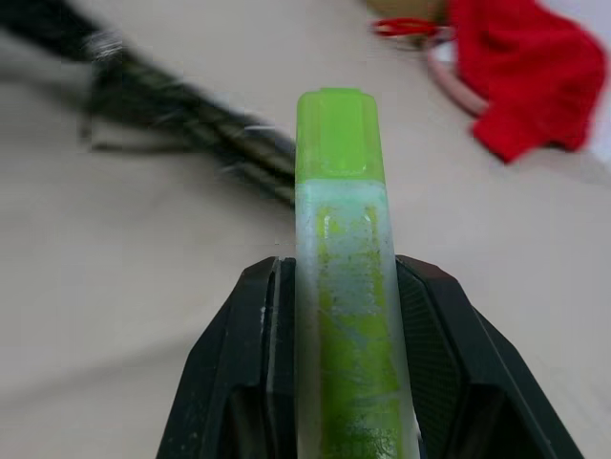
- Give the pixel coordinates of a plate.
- no plate in view
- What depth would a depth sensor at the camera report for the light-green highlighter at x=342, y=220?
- 9.2 centimeters
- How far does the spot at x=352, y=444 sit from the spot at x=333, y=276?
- 3.3 centimeters
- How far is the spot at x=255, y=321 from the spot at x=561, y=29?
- 55.8 centimeters
